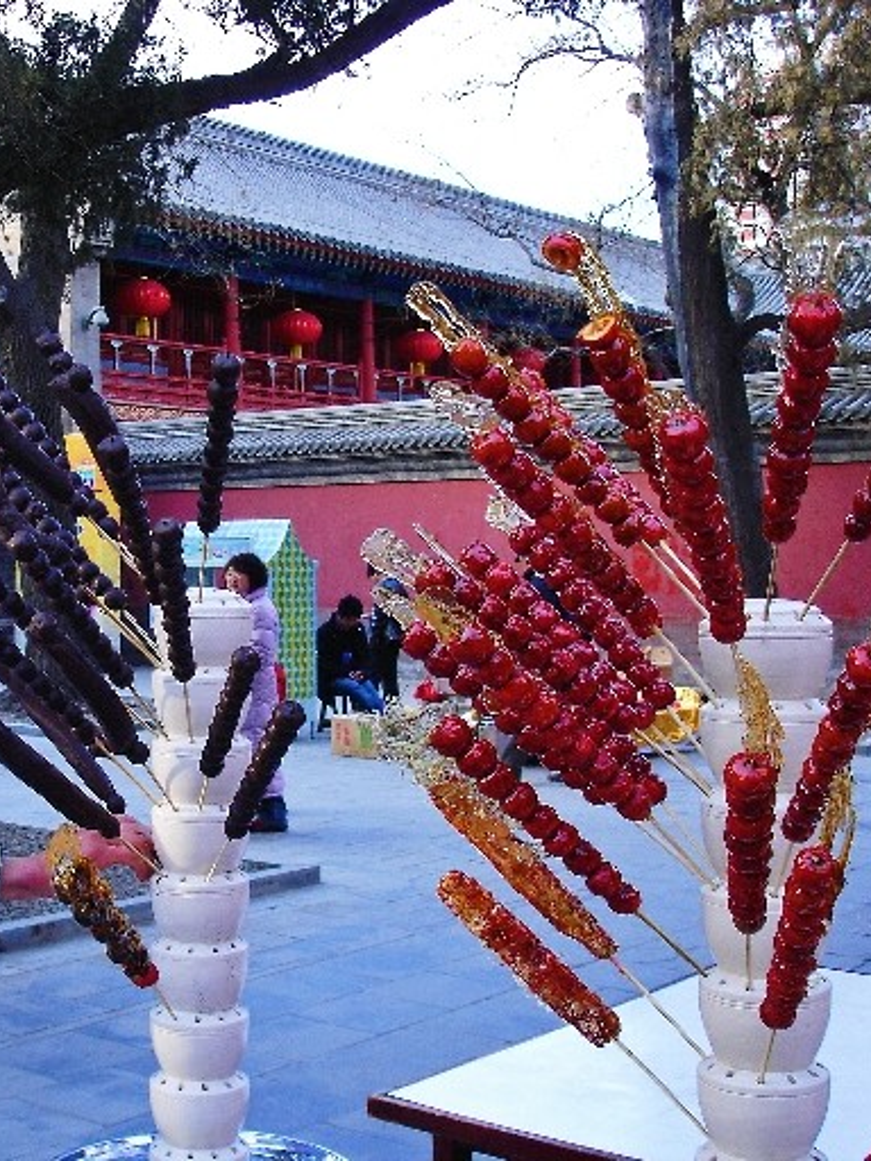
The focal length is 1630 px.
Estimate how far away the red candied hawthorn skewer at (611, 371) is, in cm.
199.1
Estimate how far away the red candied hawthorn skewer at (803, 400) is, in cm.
185.6
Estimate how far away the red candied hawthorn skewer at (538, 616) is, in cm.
205.5
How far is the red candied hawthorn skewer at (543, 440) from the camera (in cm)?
201.4
